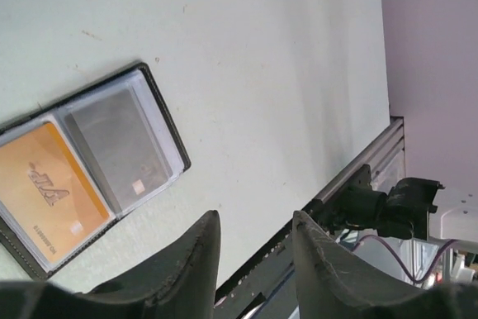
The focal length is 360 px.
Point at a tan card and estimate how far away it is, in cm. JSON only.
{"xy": [31, 173], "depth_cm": 23.5}
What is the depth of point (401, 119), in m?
0.797
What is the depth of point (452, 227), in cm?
47.8
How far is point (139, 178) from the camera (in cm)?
29.3
